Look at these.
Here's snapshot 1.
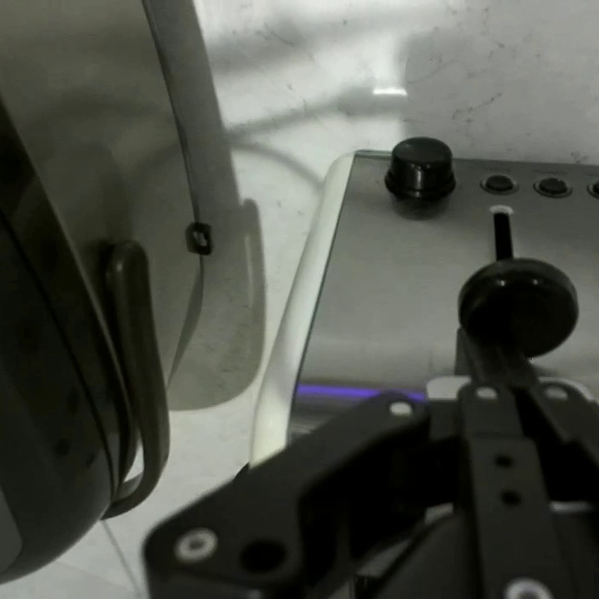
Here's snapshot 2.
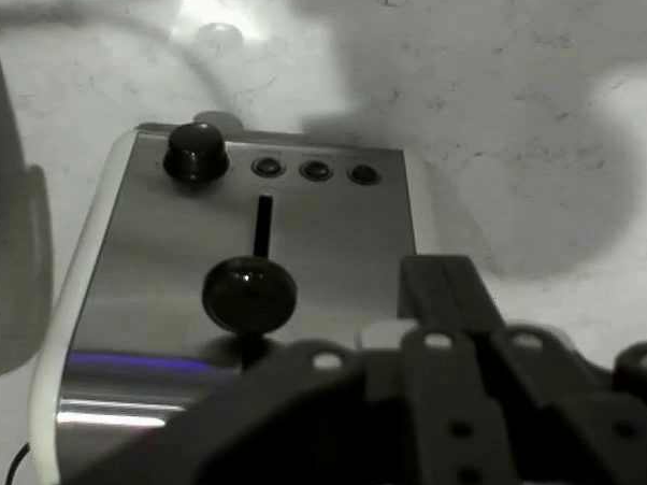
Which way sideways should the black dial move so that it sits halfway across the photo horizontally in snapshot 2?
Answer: Right
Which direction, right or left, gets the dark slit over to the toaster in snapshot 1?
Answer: Left
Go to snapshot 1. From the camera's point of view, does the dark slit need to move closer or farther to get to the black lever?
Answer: Closer
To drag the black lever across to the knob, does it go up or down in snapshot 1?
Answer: Up
